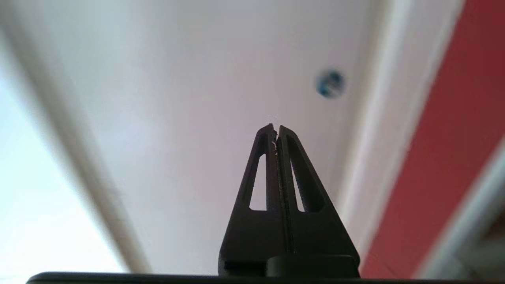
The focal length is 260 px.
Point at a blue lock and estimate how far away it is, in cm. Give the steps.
Position in the image: (330, 83)
Opposite edges: (329, 98), (332, 69)
Size in pixels = sqrt((332 - 329)**2 + (98 - 69)**2) = 29 px
Actual size ~ 5.5 cm
Distance from the camera = focal length * actual size / size in pixels = 260 * 5.5 / 29 = 49.3 cm
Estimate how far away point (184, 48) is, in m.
0.414
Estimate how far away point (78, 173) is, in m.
0.477
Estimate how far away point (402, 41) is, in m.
0.437
